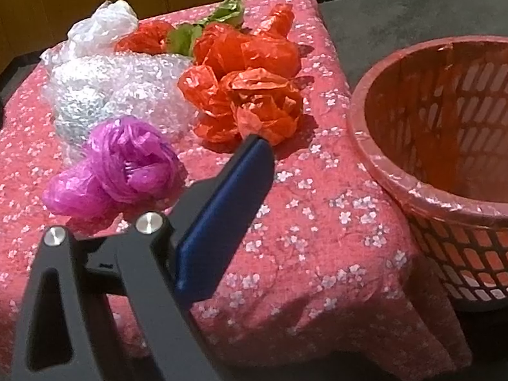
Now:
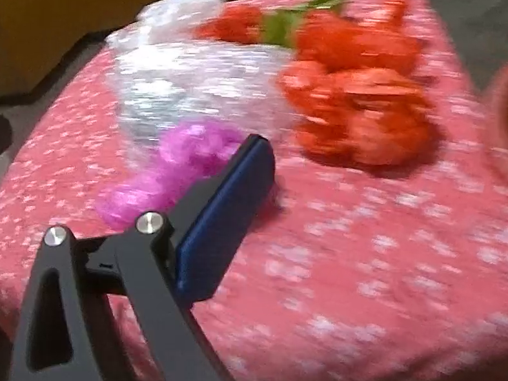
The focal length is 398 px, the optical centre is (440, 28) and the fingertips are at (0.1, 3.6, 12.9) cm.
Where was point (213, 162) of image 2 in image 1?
[129, 148]
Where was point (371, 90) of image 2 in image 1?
[248, 86]
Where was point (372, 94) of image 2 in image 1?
[249, 89]
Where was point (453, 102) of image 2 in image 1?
[327, 97]
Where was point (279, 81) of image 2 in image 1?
[180, 83]
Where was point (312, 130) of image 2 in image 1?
[207, 122]
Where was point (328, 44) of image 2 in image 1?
[219, 51]
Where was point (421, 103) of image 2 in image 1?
[292, 96]
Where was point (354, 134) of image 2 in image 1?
[238, 123]
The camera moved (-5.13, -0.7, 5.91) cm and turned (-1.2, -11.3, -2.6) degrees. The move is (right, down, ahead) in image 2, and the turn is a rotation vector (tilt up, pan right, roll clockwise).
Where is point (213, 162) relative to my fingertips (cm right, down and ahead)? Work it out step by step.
In image 1: (129, 148)
Lens distortion: too large to triangulate
Depth by eye ≈ 21.6 cm
Right of the camera ≈ -14.7 cm
Down from the camera ≈ 8.6 cm
Offset = (right, down, depth) − fingertips = (-14.7, 8.6, 21.6) − (0.1, 3.6, 12.9) = (-14.8, 5.0, 8.7) cm
Is that point where the fingertips would close? no
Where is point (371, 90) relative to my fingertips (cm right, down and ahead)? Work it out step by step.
In image 1: (248, 86)
Lens distortion: too large to triangulate
Depth by eye ≈ 27.4 cm
Right of the camera ≈ -4.9 cm
Down from the camera ≈ 4.3 cm
Offset = (right, down, depth) − fingertips = (-4.9, 4.3, 27.4) − (0.1, 3.6, 12.9) = (-5.0, 0.7, 14.5) cm
Is that point where the fingertips would close? no
